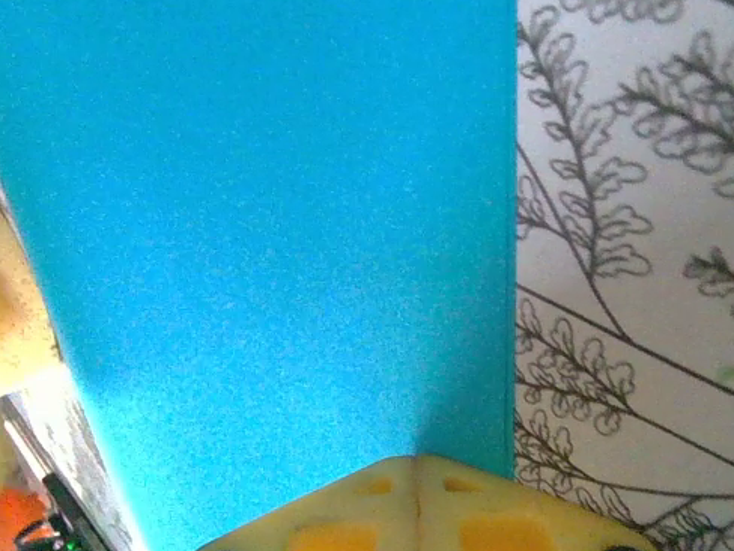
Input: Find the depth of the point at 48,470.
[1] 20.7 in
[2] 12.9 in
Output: 1
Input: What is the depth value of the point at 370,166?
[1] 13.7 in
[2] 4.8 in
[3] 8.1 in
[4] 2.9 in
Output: 4
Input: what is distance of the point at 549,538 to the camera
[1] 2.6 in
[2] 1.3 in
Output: 1
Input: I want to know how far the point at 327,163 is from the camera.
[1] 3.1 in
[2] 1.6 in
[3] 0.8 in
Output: 1
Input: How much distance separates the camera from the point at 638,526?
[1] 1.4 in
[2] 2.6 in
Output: 2
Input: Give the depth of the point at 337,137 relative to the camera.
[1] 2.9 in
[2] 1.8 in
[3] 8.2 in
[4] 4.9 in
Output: 1
